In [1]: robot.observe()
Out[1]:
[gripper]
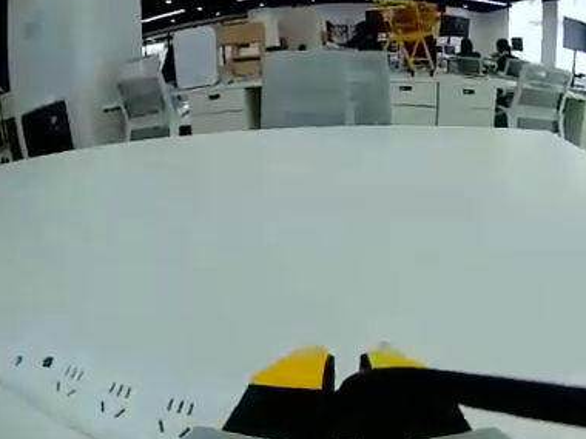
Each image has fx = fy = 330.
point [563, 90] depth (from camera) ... 149 centimeters.
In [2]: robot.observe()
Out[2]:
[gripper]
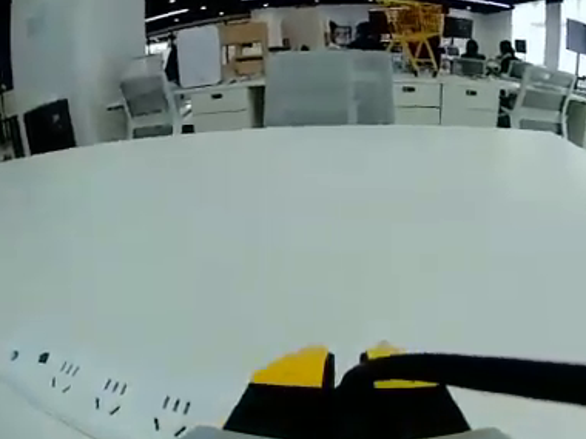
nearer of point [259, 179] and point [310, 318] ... Point [310, 318].
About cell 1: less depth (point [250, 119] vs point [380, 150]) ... Point [380, 150].
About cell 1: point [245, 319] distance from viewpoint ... 21 centimeters.
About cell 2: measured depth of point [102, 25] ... 200 centimeters.
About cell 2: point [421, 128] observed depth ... 59 centimeters.
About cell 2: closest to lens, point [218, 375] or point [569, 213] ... Point [218, 375].
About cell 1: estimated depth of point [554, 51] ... 367 centimeters.
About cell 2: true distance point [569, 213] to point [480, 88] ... 178 centimeters.
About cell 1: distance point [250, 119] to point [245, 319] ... 196 centimeters.
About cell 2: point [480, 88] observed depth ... 162 centimeters.
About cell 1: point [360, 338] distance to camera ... 18 centimeters.
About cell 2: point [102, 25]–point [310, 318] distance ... 292 centimeters.
